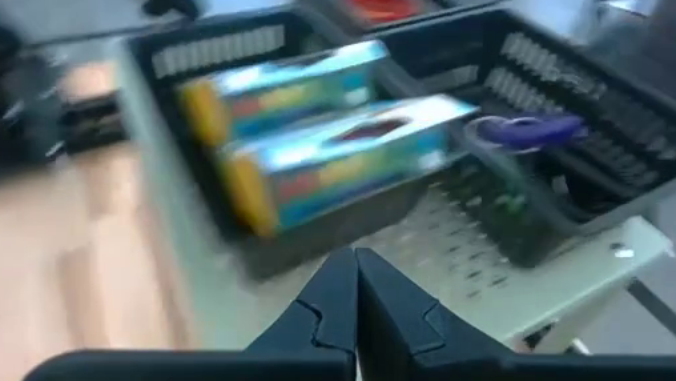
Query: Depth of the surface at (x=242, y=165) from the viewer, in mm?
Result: 162
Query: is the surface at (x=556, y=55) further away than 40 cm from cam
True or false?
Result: false
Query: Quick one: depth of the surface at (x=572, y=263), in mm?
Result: 211
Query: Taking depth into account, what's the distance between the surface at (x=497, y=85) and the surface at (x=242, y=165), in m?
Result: 0.203
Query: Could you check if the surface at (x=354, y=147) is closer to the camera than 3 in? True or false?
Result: false
